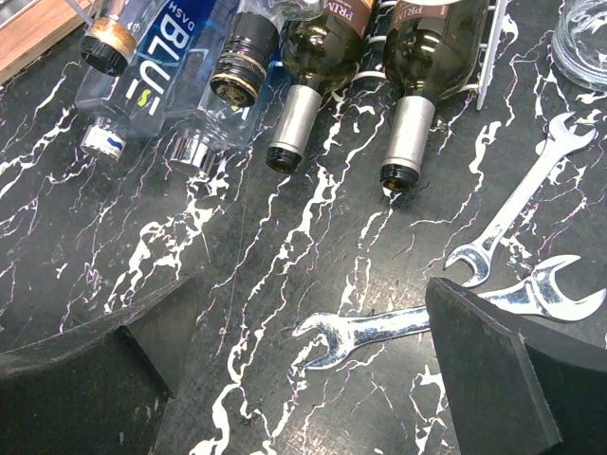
From the gripper's fingertips, which is farther away: the ribbed black cap near (102,57) or the wrench near (563,142)?
wrench
In the picture, would the ribbed black cap near (102,57) be moved right or left to get to the bottle near (438,28)?
right
Taking the wrench near (563,142) as the starting point, is the bottle near (438,28) up or down in the frame?
up
